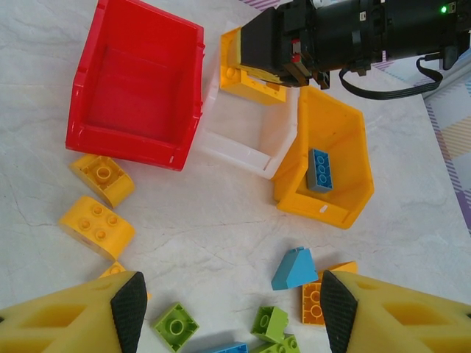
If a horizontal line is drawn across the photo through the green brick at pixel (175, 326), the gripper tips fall above it.
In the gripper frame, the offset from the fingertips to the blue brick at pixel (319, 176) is 13.1 centimetres right, 11.4 centimetres down and 31.5 centimetres forward.
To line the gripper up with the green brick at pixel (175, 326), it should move 5.3 centimetres left and 17.4 centimetres down.
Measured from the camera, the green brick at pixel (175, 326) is 27.2 centimetres away.
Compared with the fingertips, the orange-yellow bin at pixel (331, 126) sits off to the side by 16.1 centimetres right.
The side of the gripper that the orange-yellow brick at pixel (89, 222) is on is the left.
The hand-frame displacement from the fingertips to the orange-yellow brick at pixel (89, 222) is 12.5 centimetres left, 7.4 centimetres down and 14.1 centimetres forward.
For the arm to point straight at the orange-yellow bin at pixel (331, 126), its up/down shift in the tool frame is 5.7 centimetres down.
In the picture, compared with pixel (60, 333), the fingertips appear higher.
